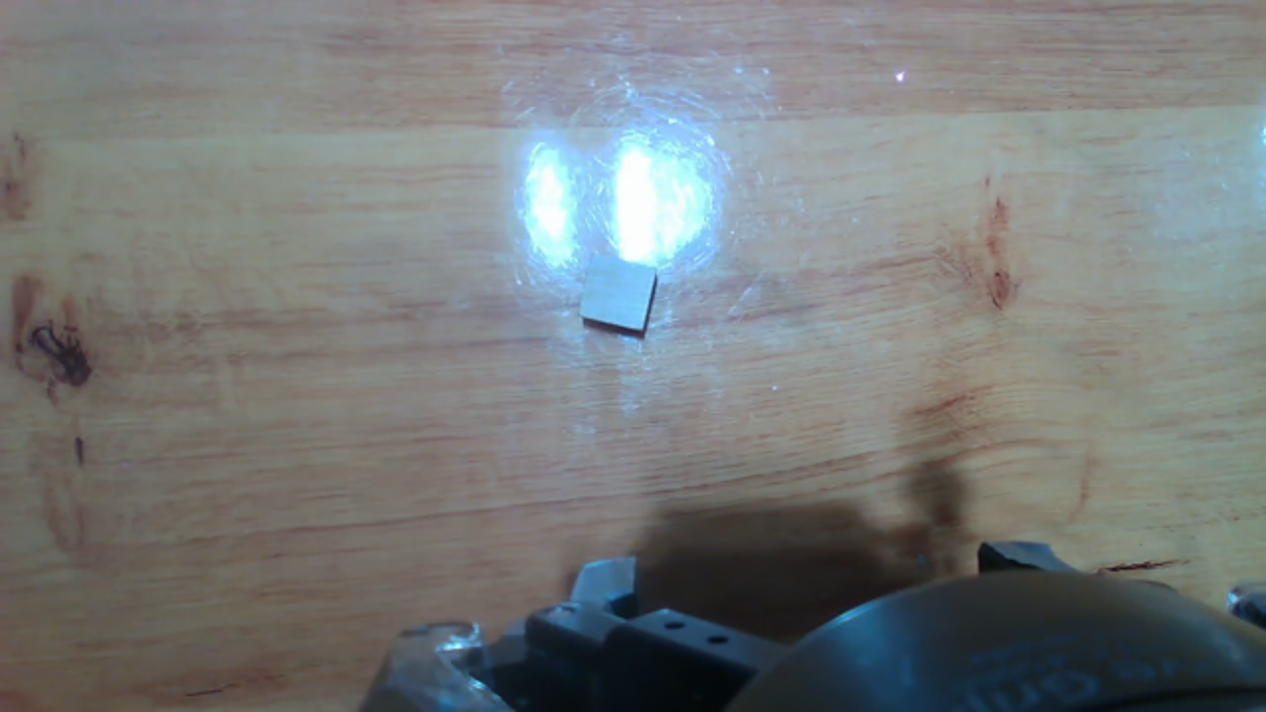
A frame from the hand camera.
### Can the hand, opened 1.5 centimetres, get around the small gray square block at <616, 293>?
No.

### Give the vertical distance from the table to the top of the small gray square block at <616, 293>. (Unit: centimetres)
Approximately 3 centimetres.

